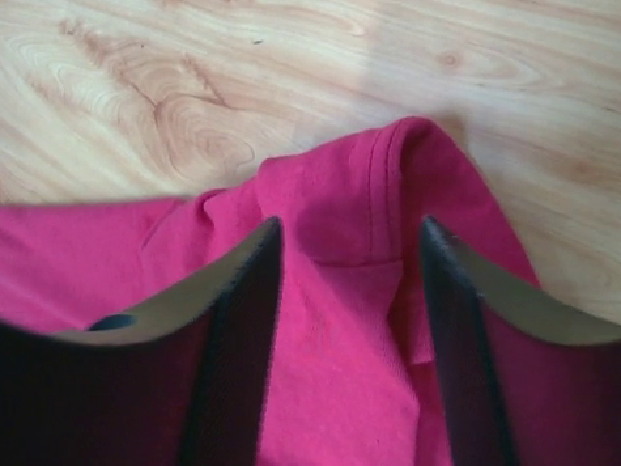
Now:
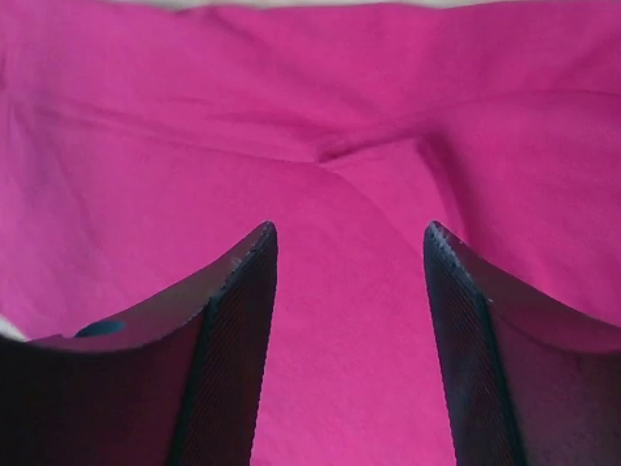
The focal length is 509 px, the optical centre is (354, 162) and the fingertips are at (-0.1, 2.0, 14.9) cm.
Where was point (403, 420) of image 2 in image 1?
out of view
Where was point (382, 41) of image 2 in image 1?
[142, 234]
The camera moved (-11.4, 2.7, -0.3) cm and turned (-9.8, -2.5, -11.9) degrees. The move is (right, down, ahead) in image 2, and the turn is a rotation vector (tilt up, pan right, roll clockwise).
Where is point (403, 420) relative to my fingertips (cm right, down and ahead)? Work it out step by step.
Match in image 1: out of view, so can't triangulate
Estimated depth ≈ 27.2 cm
Right of the camera = (x - centre x) · depth / focal length = (403 - 354) · 27.2 / 509 = 2.6 cm
Down from the camera = (y - centre y) · depth / focal length = (420 - 162) · 27.2 / 509 = 13.8 cm
Offset = (right, down, depth) - fingertips = (2.6, 13.8, 27.2) - (-0.1, 2.0, 14.9) = (2.7, 11.8, 12.3) cm
Would the fingertips close on that exact spot? no
